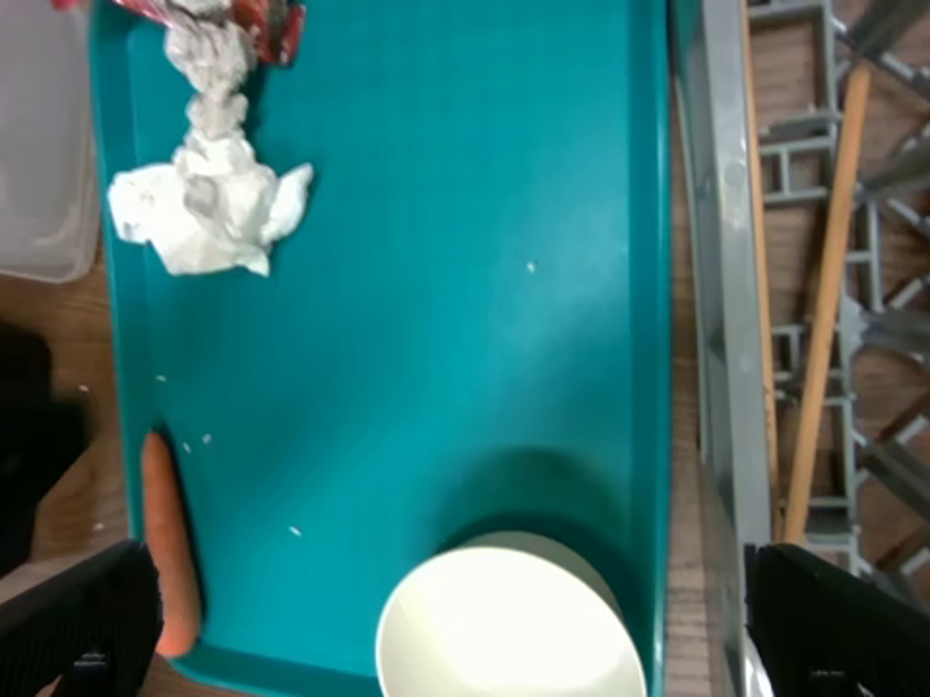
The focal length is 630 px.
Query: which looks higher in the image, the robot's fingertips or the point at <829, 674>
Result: the robot's fingertips
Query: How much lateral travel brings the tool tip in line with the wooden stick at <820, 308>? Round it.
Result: right 0.14 metres
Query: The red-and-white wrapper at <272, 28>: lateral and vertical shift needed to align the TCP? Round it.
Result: left 0.09 metres and up 0.09 metres
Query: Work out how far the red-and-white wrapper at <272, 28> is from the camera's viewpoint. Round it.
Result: approx. 0.31 metres
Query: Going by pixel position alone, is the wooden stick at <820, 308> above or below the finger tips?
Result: above
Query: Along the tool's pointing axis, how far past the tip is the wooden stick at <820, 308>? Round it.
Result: approx. 0.15 metres
